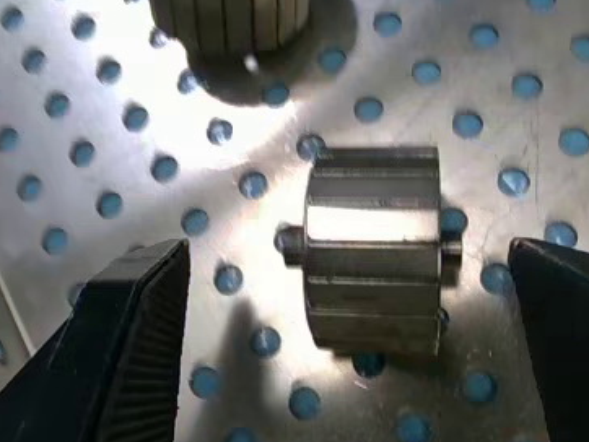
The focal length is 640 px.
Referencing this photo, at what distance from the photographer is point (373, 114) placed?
137mm

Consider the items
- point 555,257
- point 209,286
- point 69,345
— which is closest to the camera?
point 69,345

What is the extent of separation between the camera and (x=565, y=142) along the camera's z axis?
128 mm

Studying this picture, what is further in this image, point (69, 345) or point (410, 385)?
point (410, 385)

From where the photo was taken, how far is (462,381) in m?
0.117

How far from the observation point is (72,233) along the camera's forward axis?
0.134m

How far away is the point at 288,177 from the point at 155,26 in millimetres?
51

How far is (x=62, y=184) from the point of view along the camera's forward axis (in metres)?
0.138

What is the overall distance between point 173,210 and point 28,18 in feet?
0.211

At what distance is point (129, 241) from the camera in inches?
5.24

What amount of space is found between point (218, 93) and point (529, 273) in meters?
0.076

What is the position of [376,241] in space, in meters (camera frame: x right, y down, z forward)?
(0.013, 0.003, 0.105)

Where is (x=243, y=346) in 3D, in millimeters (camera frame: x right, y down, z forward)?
(-10, 24, 124)

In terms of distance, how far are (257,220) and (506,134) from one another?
54 millimetres

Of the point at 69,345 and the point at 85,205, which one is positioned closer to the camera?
the point at 69,345

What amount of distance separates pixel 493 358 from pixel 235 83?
0.257 feet

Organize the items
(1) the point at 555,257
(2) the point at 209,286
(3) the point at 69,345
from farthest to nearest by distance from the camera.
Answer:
(2) the point at 209,286 > (1) the point at 555,257 > (3) the point at 69,345

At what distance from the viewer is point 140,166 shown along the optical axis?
138 millimetres

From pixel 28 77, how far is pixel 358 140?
79 mm

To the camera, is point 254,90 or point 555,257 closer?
point 555,257

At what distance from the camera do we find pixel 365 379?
0.392 ft

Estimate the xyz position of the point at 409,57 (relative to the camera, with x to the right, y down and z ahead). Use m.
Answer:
(0.025, -0.036, 0.139)

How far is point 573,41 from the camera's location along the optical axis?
0.440 feet
